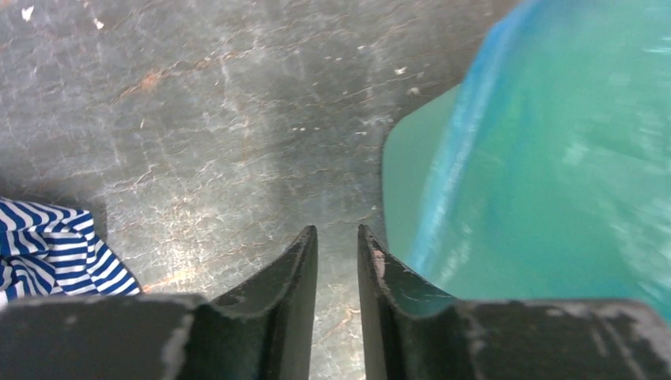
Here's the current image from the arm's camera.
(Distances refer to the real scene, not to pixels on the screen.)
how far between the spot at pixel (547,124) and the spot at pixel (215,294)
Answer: about 28.5 cm
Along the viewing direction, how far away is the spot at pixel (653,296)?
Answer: about 9.1 cm
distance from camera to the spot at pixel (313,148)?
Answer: about 32.5 cm
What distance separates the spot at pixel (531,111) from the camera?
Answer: about 12.4 cm
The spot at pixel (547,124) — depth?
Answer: about 11.9 cm
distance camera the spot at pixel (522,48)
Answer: about 13.1 cm
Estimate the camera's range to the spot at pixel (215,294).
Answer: about 30.4 cm
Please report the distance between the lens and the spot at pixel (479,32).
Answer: about 37.2 cm
